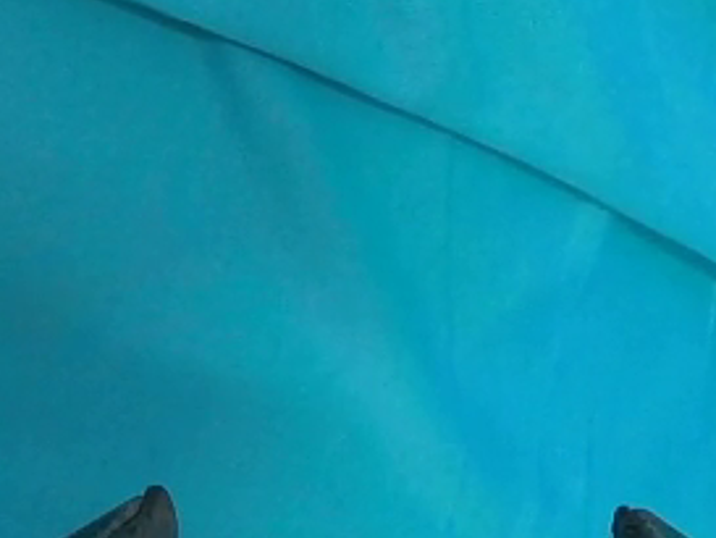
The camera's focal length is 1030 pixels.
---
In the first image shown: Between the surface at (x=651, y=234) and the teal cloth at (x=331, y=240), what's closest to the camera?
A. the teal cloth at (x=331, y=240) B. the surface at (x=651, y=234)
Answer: A.
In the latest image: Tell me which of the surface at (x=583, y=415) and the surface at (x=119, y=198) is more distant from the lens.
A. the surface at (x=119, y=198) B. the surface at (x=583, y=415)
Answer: B.
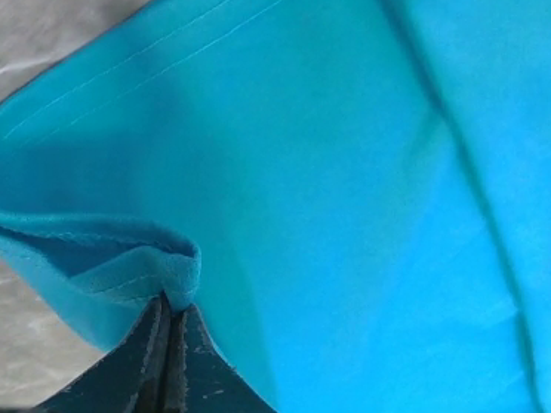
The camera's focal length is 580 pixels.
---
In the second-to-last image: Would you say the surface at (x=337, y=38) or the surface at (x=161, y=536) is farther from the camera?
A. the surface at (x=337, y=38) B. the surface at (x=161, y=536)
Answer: A.
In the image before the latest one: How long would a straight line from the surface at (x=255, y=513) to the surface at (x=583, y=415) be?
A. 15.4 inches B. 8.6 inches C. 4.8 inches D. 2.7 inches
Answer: C.
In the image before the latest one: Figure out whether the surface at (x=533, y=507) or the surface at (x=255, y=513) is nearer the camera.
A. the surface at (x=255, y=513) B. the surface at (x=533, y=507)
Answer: A.
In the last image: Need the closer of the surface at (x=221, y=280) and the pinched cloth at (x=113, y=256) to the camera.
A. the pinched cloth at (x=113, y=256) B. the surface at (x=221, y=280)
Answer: A.
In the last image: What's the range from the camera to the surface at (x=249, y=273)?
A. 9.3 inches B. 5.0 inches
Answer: A.
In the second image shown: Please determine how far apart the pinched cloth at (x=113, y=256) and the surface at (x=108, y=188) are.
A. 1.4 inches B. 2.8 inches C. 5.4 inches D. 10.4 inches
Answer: A.
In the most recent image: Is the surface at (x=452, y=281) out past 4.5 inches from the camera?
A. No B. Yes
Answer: B.
